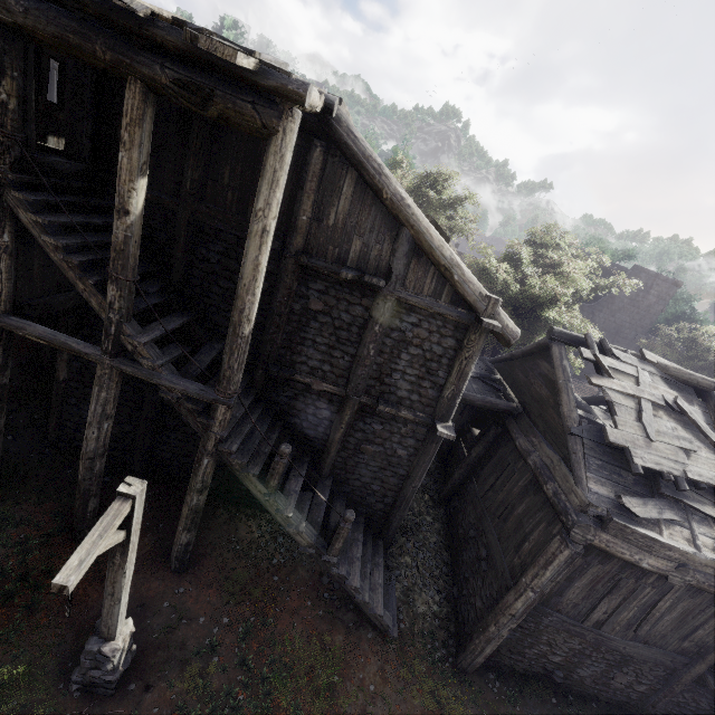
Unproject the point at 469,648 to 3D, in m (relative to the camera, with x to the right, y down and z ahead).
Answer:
(2.84, 7.35, 9.03)

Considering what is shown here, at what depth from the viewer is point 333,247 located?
8.23 meters

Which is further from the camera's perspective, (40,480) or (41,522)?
(40,480)

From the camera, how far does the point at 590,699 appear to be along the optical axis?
31.5ft

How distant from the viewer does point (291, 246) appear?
8133mm

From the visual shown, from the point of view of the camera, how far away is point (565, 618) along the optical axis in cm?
866

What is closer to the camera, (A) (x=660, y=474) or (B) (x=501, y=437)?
(A) (x=660, y=474)

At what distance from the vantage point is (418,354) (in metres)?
8.96

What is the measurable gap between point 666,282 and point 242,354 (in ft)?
111

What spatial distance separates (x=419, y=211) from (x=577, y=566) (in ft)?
29.1

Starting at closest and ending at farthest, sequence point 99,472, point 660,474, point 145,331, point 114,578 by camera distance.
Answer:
1. point 114,578
2. point 145,331
3. point 99,472
4. point 660,474

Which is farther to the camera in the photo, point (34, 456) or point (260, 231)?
point (34, 456)

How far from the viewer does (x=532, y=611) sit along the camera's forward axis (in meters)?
8.73

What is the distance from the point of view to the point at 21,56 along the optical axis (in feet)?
18.5

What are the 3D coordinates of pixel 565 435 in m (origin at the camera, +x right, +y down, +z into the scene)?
(5.41, 2.02, 9.28)

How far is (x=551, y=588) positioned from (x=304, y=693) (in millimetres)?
5914

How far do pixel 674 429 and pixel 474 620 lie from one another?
24.0 feet

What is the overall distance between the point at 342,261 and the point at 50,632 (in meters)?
9.64

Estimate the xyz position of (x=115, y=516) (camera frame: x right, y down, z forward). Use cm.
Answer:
(-322, 212, 476)

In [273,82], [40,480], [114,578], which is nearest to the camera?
[273,82]

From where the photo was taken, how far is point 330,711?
763cm

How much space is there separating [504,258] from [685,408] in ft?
34.6

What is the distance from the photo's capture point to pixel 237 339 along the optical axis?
22.0 feet
